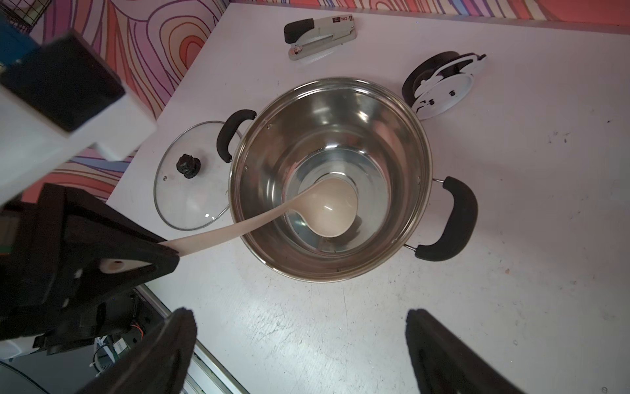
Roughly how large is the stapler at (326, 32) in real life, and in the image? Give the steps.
True size ≈ 14.5 cm
Edges: (286, 42), (354, 26)
Size in pixels = √((354 − 286)² + (42 − 26)²) = 70 px
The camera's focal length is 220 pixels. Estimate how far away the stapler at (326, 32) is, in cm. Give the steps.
Distance from the camera = focal length × true size / size in pixels = 220 × 14.5 / 70 = 45.6 cm
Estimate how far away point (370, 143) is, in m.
0.363
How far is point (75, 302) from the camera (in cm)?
13.8
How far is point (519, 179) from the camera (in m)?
0.316
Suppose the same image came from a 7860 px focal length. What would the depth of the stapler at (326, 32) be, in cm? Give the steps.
Distance from the camera = focal length × true size / size in pixels = 7860 × 14.5 / 70 = 1628.1 cm
